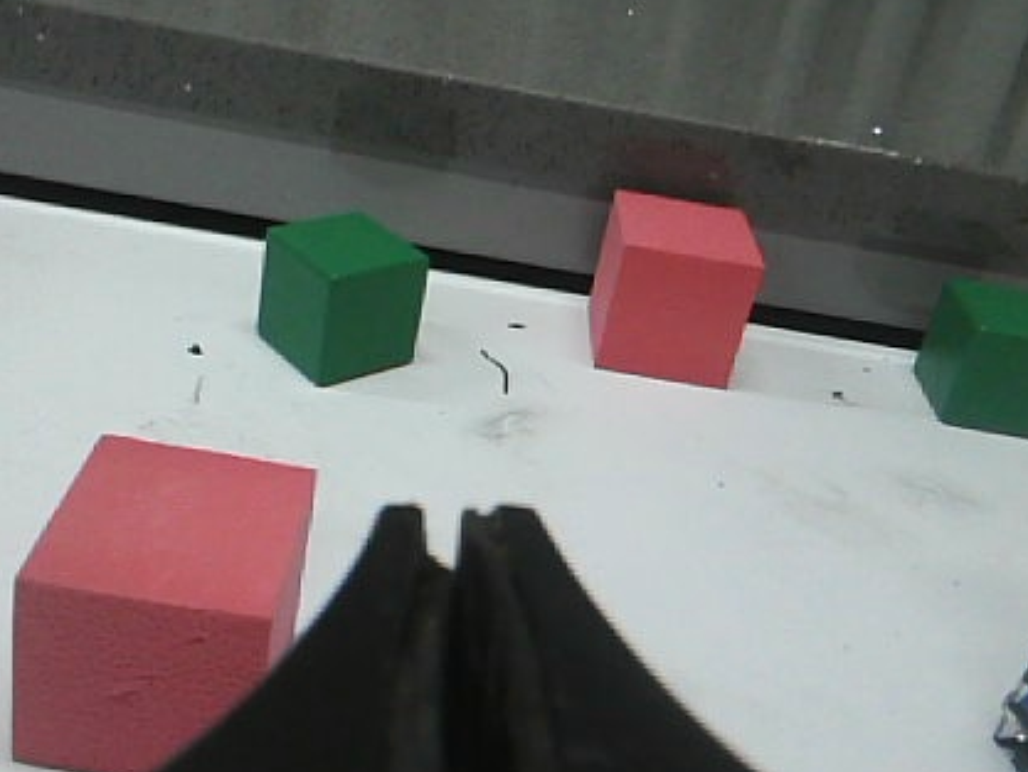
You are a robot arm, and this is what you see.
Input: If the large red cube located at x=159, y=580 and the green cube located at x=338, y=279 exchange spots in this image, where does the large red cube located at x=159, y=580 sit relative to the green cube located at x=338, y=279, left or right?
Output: Right.
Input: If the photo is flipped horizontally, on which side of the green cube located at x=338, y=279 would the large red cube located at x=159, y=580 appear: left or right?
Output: Right.
